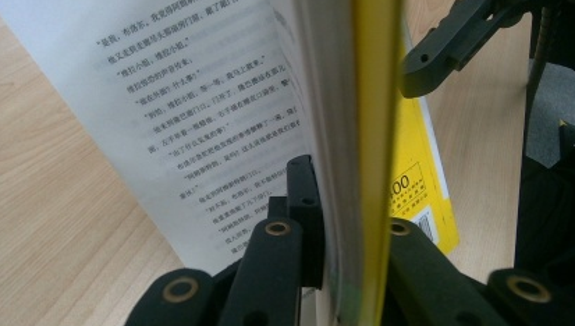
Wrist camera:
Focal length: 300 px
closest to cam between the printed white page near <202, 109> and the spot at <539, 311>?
The spot at <539, 311>.

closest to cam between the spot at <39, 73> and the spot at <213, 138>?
The spot at <213, 138>.

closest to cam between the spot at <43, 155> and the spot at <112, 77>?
The spot at <112, 77>.

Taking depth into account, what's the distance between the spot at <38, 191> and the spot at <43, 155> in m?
Approx. 0.029 meters.

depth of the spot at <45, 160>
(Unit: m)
Approx. 0.215 meters.

